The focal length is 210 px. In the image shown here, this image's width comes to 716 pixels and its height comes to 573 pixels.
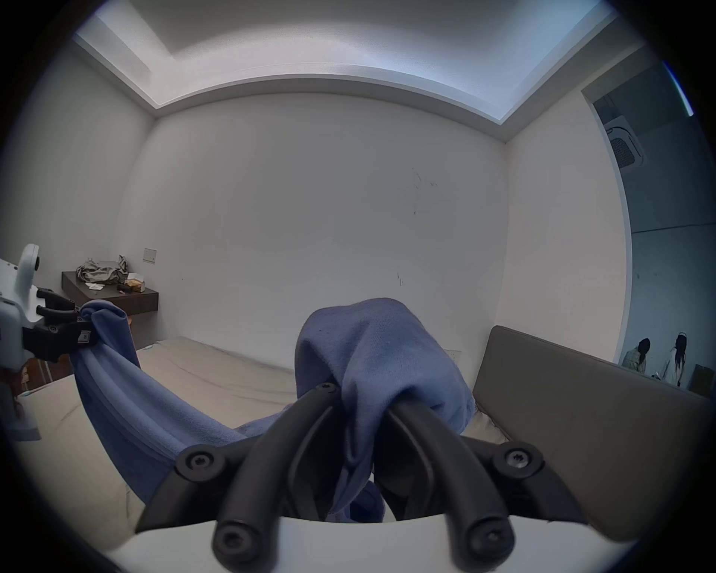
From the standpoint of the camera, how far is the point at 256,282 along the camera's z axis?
1.117 metres

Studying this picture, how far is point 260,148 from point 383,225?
0.946 meters

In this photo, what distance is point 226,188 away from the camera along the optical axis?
108.7 cm

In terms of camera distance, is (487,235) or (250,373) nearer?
(250,373)

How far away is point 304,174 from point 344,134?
372mm

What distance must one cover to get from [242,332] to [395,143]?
1.483m

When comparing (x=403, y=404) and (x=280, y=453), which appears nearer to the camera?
(x=280, y=453)

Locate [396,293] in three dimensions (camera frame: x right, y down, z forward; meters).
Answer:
(0.216, 0.036, 1.149)

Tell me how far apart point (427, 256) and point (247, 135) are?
56.35 inches

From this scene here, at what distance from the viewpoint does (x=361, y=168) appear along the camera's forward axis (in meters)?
1.115

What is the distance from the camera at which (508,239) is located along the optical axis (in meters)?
1.149

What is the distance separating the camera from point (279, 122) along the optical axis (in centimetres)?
108.0

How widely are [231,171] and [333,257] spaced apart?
2.962 feet

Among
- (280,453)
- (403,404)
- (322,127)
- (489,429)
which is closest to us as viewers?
(280,453)

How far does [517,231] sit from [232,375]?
6.048 ft

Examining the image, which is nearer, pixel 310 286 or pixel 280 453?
pixel 280 453

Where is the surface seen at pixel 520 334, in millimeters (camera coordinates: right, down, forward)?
(852, 245, 879)

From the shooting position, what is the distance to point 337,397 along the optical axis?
0.285ft

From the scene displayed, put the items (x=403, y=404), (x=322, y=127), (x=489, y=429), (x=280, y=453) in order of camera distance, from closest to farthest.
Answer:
(x=280, y=453) < (x=403, y=404) < (x=489, y=429) < (x=322, y=127)

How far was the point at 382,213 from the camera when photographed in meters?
1.130

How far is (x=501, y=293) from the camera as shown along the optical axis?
1.165 metres

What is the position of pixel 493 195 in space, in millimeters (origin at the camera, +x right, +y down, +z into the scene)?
(917, -615, 1152)

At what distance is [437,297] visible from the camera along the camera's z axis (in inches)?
45.62
